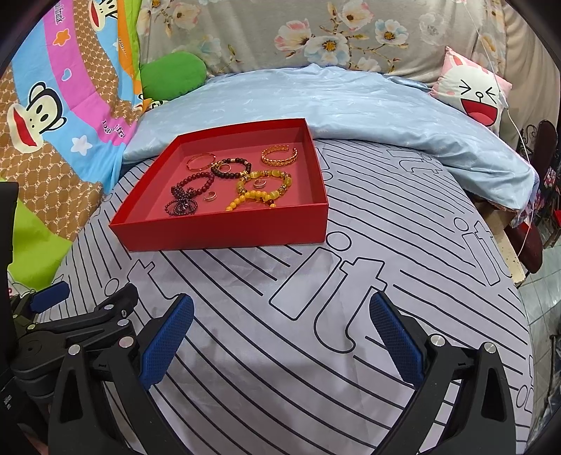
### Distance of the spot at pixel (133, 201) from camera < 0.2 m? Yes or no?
no

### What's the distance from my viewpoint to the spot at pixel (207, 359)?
14.7 cm

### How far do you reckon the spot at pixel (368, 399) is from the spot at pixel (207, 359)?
12.9 cm

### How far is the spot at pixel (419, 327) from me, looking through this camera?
7.1 cm

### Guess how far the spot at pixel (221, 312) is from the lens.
17.4 cm

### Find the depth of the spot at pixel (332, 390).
12.5 cm

